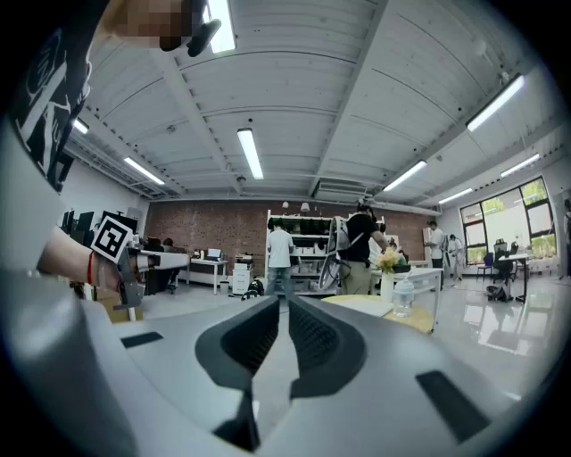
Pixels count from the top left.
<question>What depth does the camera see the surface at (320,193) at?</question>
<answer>That's 342 cm.</answer>
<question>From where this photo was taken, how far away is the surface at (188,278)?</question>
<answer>Roughly 296 cm.</answer>
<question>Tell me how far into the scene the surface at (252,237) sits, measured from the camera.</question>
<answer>The depth is 356 cm.</answer>
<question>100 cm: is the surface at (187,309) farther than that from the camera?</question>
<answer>yes</answer>
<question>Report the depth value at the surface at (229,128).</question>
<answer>It's about 178 cm away.</answer>
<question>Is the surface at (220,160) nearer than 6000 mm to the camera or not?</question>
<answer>yes</answer>
